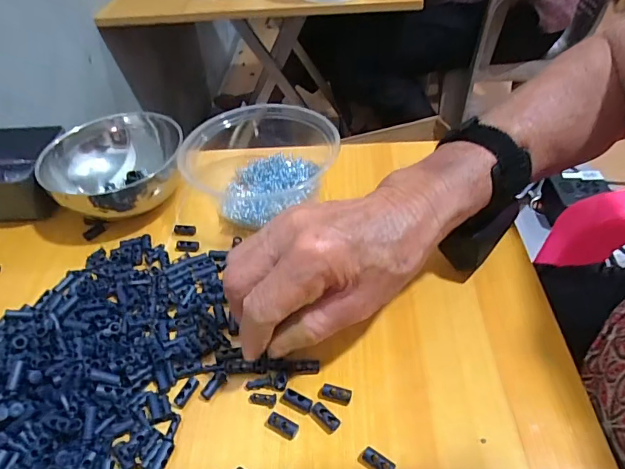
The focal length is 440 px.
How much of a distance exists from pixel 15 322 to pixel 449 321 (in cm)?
31.2

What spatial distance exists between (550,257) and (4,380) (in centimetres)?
45.4

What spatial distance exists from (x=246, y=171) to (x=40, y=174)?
0.177m

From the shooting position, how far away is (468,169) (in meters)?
0.275

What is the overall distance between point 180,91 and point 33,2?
902 mm

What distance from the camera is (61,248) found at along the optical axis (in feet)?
1.266

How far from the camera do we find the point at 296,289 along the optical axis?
0.227 m

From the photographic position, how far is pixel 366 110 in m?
0.977

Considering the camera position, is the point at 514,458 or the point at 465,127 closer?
the point at 514,458

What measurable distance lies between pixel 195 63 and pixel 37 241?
1.300m

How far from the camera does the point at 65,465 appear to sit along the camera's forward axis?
242 mm

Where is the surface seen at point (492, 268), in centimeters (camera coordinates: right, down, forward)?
(13.4, 2.6, 32.9)

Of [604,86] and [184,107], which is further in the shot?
[184,107]

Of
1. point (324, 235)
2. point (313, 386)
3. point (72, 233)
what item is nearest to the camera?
point (324, 235)

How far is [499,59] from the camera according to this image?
91.9cm

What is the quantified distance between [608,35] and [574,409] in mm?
254

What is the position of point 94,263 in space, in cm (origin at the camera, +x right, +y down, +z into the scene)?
(-18.3, 2.4, 36.5)

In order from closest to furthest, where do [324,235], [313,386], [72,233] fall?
[324,235]
[313,386]
[72,233]

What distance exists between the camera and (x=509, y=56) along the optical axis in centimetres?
91.4

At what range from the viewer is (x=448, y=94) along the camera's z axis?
95.5 centimetres

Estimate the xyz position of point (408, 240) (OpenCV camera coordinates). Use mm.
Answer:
(54, 3, 248)

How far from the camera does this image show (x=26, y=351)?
0.284 m
